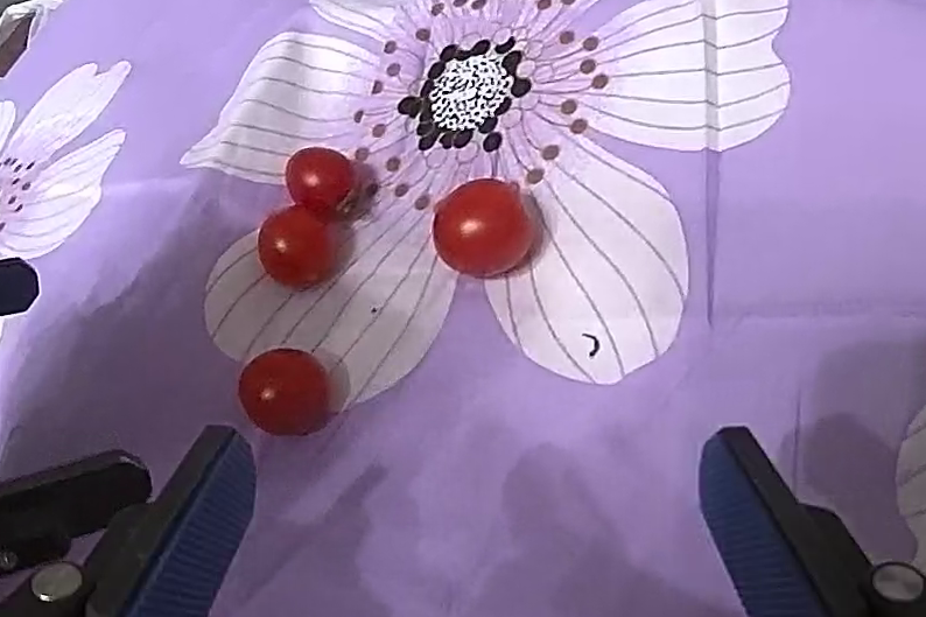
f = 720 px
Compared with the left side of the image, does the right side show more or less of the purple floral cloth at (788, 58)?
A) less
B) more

B

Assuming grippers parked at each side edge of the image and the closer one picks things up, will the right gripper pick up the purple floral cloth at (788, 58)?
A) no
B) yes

B

